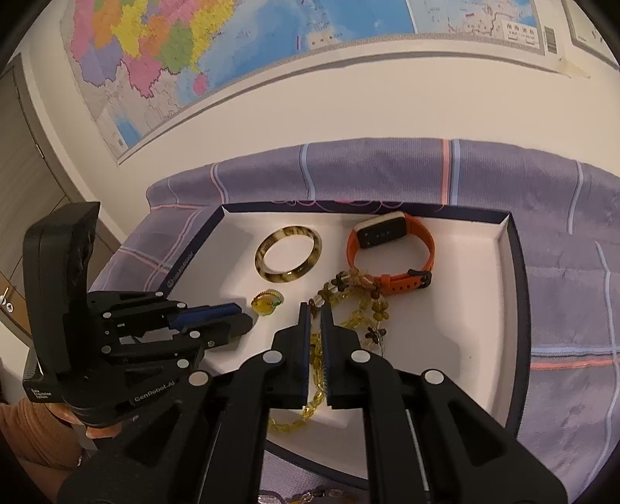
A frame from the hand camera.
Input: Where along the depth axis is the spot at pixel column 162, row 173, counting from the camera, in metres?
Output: about 0.47 metres
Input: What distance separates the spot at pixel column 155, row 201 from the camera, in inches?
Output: about 19 inches
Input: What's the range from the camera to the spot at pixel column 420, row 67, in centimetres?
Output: about 16 centimetres
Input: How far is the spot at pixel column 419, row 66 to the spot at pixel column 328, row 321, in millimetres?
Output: about 232 millimetres
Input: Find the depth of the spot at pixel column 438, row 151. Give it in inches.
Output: about 8 inches
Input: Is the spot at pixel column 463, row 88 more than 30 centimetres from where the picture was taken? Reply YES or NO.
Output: NO
